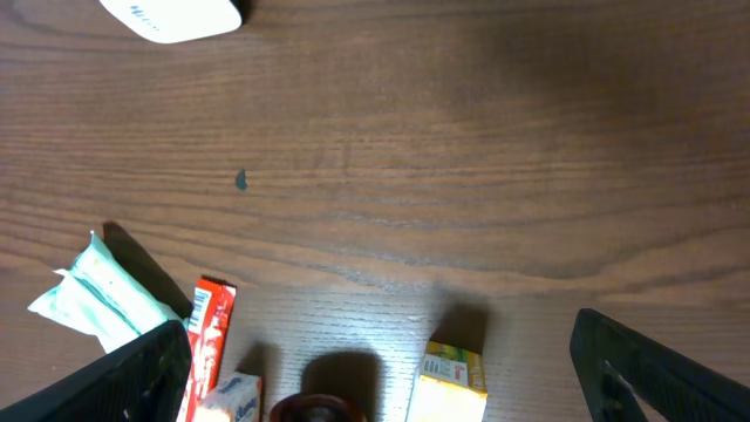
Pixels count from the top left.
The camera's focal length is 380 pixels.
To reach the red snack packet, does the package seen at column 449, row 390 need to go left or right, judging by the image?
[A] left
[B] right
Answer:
A
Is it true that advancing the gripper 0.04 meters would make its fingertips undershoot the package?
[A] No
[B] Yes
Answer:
B
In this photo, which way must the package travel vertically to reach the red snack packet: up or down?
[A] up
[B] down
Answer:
A
